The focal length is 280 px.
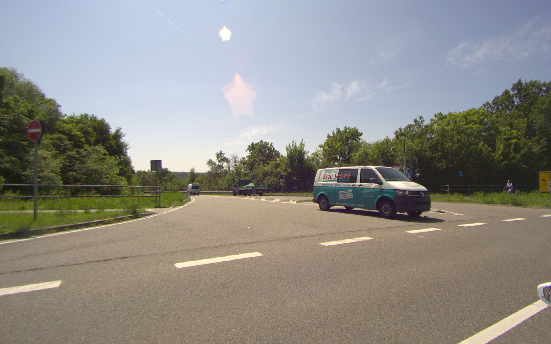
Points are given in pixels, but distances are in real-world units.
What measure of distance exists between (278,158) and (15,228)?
44.0 metres

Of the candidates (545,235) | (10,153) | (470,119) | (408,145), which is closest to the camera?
(545,235)

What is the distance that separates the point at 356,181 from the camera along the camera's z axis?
1133 centimetres

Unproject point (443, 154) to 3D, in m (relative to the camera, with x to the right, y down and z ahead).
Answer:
(20.12, -2.31, 34.31)

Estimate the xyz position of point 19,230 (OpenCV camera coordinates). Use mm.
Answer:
(-6254, 1315, 6832)

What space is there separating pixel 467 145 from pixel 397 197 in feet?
102

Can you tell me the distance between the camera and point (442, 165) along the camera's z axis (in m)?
34.2

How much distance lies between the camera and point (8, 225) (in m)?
6.93

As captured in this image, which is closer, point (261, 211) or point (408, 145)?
point (261, 211)

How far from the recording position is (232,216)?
9809mm

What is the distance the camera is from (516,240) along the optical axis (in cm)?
650

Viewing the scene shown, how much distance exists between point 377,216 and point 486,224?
3.19 m

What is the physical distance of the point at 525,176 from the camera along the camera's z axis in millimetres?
35471

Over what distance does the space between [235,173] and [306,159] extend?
20941 mm

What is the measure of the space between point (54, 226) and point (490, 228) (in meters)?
12.0

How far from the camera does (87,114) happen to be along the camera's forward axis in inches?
1535

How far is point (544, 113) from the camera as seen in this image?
35.7 m

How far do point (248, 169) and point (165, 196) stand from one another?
111 feet

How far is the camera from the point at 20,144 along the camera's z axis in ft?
74.4

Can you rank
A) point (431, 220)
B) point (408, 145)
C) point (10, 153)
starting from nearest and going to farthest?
point (431, 220) < point (10, 153) < point (408, 145)

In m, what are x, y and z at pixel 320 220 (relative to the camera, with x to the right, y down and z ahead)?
(1.38, 1.41, 9.01)

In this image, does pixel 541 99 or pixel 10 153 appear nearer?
pixel 10 153

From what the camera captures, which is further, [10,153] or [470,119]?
[470,119]
